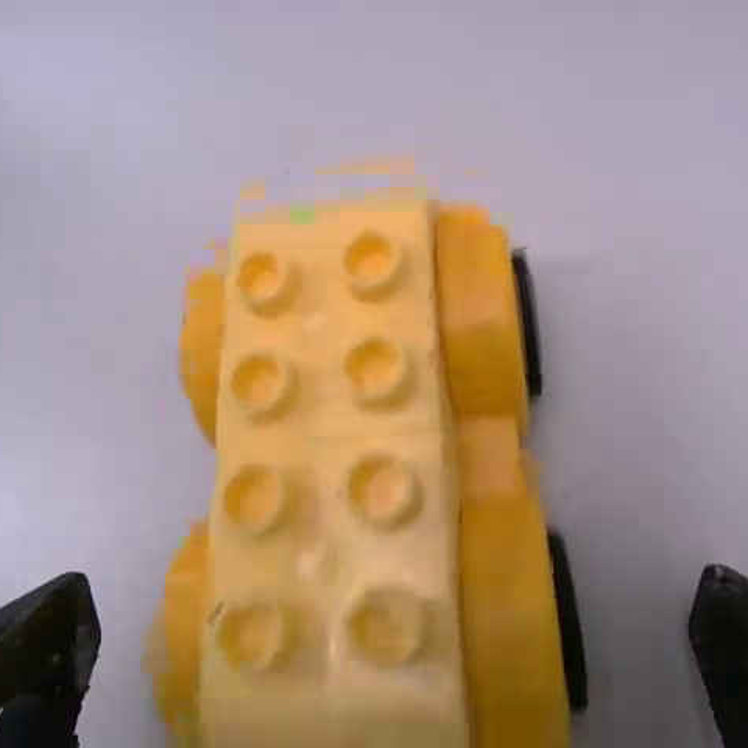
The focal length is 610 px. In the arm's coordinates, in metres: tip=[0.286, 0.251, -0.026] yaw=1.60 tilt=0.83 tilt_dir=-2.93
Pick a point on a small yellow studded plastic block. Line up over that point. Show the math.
Small yellow studded plastic block: at (332, 647)
Where the gripper would land: (396, 605)
Offset right in the picture ≈ -0.003 m
Offset up in the picture ≈ -0.005 m
Picture right, in the arm's axes = (cos(yaw), sin(yaw)) = (cos(1.60), sin(1.60)) = (-0.029, 1.000)
Picture up, in the arm's axes = (-sin(yaw), cos(yaw)) = (-1.000, -0.029)
Move = offset right * picture right + offset up * picture up = -0.003 * (-0.029, 1.000) + (-0.005) * (-1.000, -0.029) = (0.005, -0.003) m
Target = tip + move = (0.286, 0.251) + (0.005, -0.003) = (0.291, 0.248) m
Length of the move = sqrt(0.005^2 + (-0.003)^2) = 0.006 m
Lined up already (within 0.02 m)? 0.006 < 0.02, so yes
